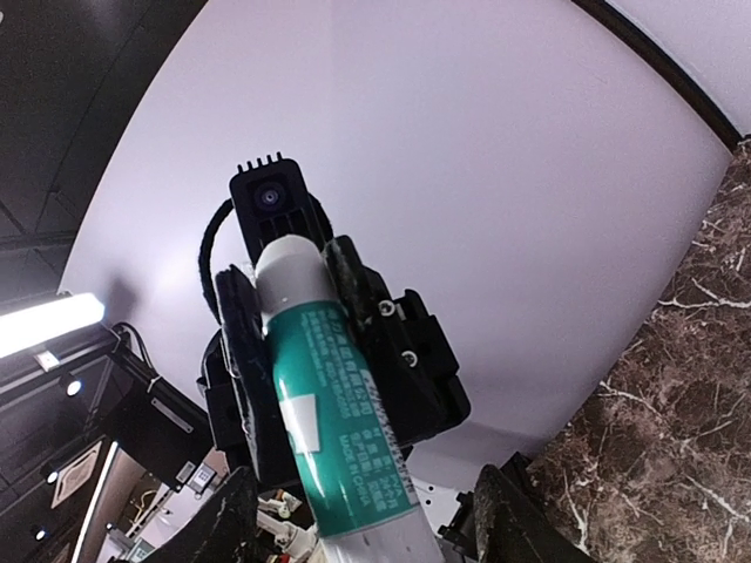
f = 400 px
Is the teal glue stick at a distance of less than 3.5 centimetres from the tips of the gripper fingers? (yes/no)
yes

